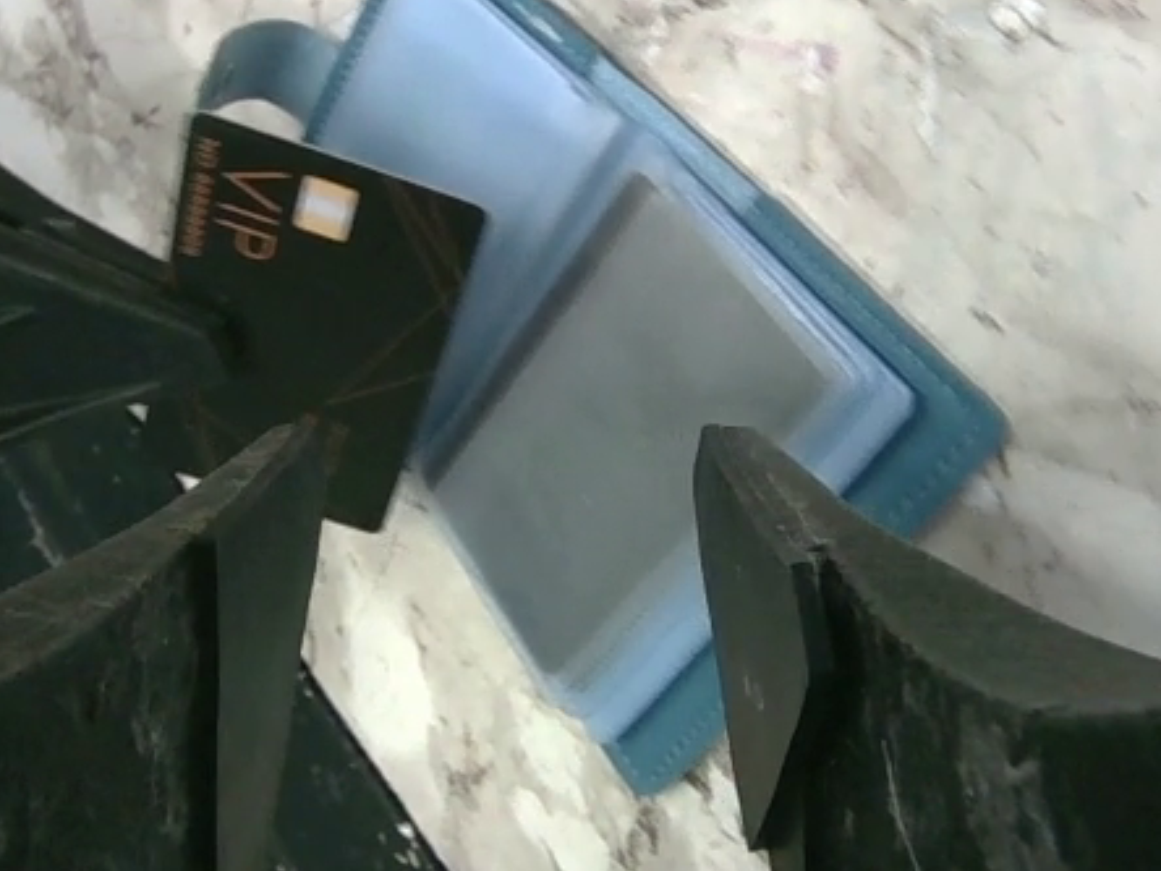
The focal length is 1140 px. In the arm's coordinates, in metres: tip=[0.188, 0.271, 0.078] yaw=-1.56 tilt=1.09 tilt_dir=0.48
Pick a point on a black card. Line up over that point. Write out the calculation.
Black card: pixel (320, 247)
Spot straight below the gripper: (773, 420)
Offset right in the picture ≈ -0.061 m
Offset up in the picture ≈ 0.032 m
Picture right, in the arm's axes = (cos(yaw), sin(yaw)) = (cos(-1.56), sin(-1.56)) = (0.011, -1.000)
Picture up, in the arm's axes = (-sin(yaw), cos(yaw)) = (1.000, 0.011)
Move = offset right · picture right + offset up · picture up = -0.061 · (0.011, -1.000) + 0.032 · (1.000, 0.011) = (0.031, 0.061) m
Goal = tip + move = (0.188, 0.271) + (0.031, 0.061) = (0.219, 0.332) m
Distance to move = √(0.031² + 0.061²) = 0.068 m
Lined up to begin with (within 0.02 m)? 0.068 ≥ 0.02, so no
